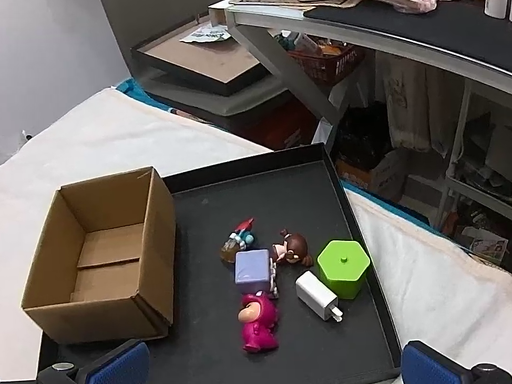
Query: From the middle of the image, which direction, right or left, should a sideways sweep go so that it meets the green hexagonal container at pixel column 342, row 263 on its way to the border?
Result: right
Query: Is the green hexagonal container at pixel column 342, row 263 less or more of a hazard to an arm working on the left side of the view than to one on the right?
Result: less
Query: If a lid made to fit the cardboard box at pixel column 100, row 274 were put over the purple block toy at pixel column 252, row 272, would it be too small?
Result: no
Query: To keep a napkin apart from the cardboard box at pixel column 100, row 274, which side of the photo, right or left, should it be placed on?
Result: right
